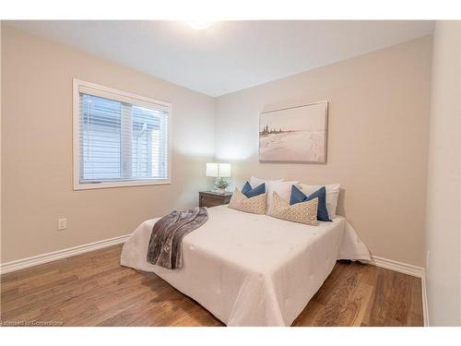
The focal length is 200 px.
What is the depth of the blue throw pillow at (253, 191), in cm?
268.6
